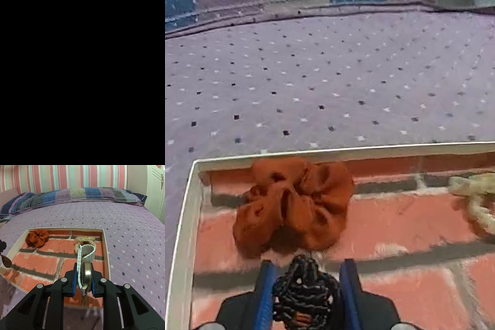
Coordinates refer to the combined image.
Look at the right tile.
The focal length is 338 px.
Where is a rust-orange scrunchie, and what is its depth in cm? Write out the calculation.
Location: (293, 210)
Endpoints: (236, 210), (349, 202)
Apparent span = √((349 − 236)² + (210 − 202)²) = 113 px
Real span ≈ 8.7 cm
Distance = focal length × real span ÷ apparent span = 338 × 8.7 ÷ 113 = 26.0 cm
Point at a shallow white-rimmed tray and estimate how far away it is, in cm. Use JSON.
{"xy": [181, 238], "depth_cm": 23.1}
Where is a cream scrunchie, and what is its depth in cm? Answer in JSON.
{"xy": [488, 202], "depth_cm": 28.2}
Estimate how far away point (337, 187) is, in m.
0.267
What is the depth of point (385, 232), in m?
0.271
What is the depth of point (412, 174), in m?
0.321
